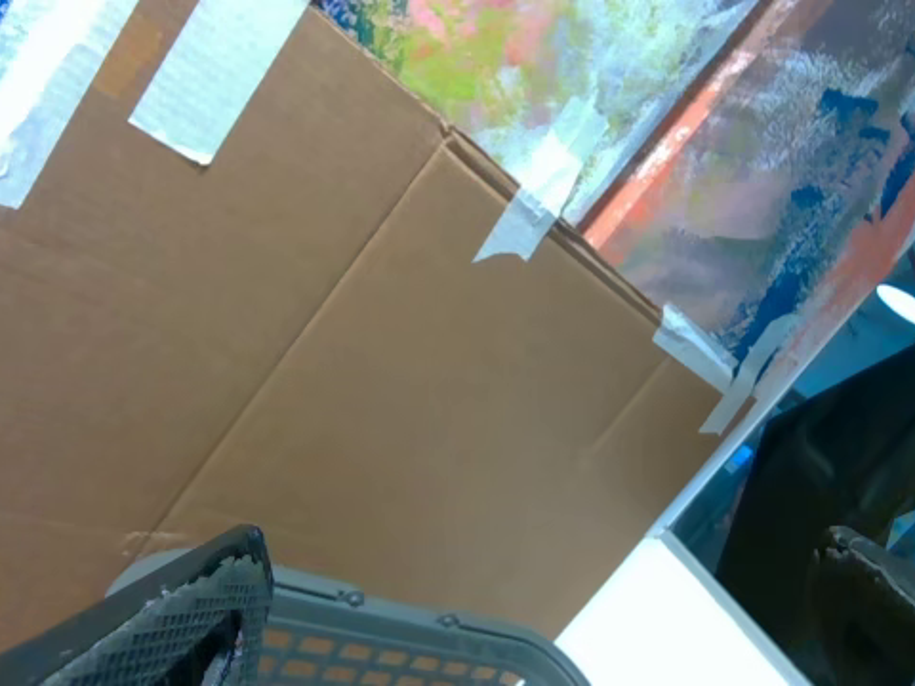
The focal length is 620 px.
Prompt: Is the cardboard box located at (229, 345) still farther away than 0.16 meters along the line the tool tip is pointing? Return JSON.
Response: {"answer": true}

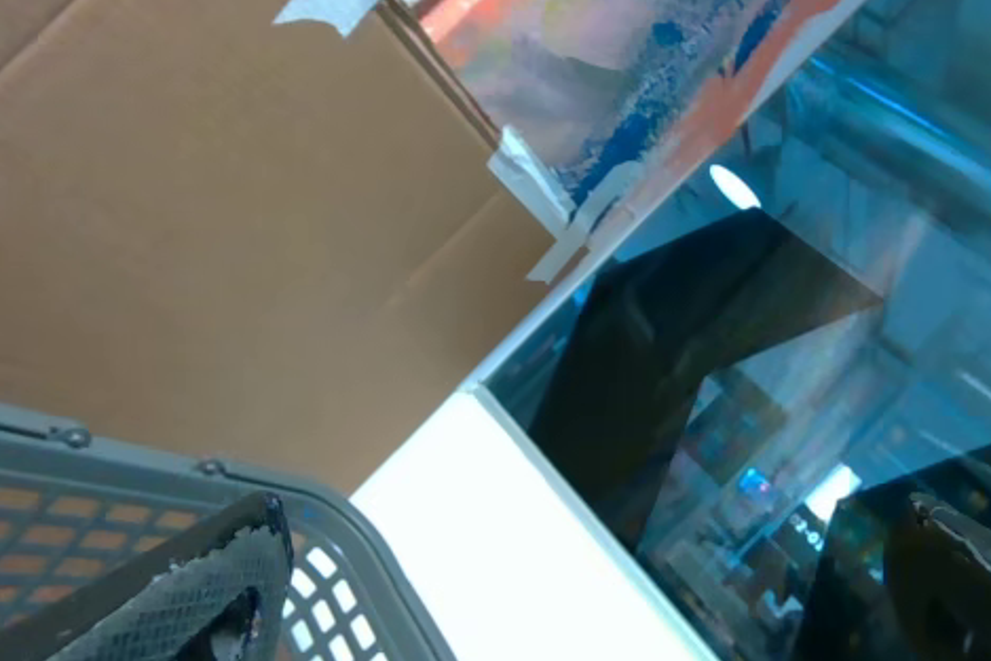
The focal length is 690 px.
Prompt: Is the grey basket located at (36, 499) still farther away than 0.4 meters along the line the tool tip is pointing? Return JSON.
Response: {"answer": false}

